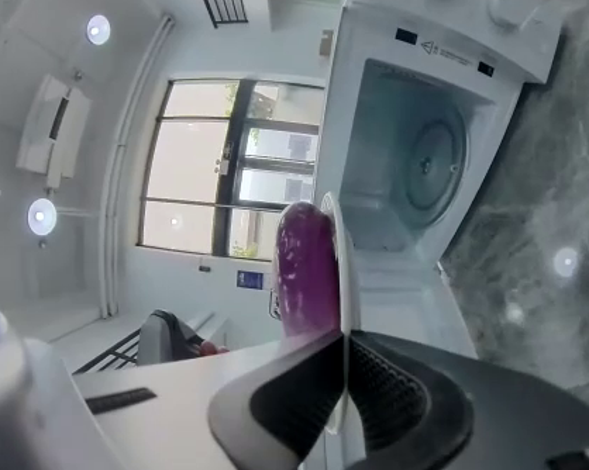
Is a microwave in the frame? Answer yes or no.
yes
I need to know: is pixel (237,211) over 2 meters from the camera? Answer yes or no.
yes
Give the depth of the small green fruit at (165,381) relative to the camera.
I can't tell, because I don't see any small green fruit.
Can you see the eggplant? Answer yes or no.
yes
what is distance of pixel (482,123) to the camera
Close to 0.19 meters.
